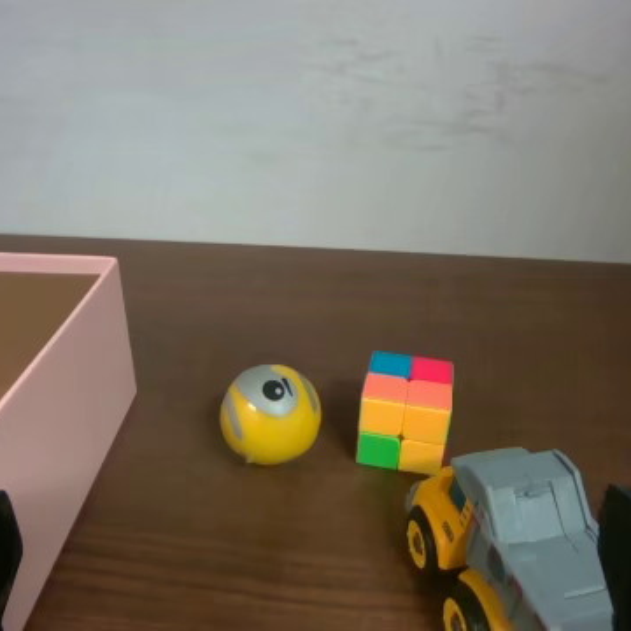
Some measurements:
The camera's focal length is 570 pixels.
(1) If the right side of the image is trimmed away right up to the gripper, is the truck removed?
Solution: yes
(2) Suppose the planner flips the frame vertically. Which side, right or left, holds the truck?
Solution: right
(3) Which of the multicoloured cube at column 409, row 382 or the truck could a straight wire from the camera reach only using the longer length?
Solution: the multicoloured cube
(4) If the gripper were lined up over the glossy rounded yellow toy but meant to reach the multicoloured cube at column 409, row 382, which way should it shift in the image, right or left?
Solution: right
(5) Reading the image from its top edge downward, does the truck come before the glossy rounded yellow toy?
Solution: no
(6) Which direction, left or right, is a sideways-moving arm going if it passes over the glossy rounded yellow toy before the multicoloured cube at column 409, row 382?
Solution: right
